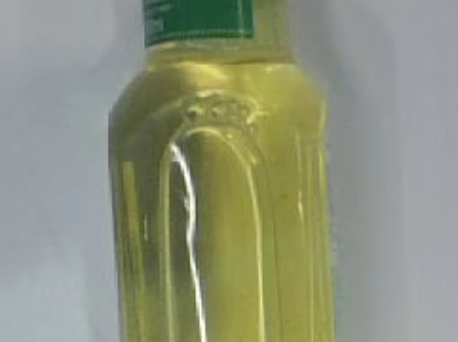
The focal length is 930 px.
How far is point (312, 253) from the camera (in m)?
0.256
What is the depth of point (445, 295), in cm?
30.8
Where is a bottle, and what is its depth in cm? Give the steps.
Pixel: (215, 137)
Edge pixels: (115, 208), (325, 197)
Size in pixels = √((325 - 115)² + (208 - 197)²) = 210 px
True size ≈ 5.7 cm
Distance from the camera = focal length × true size / size in pixels = 930 × 5.7 / 210 = 25.2 cm
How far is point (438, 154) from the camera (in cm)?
30.6
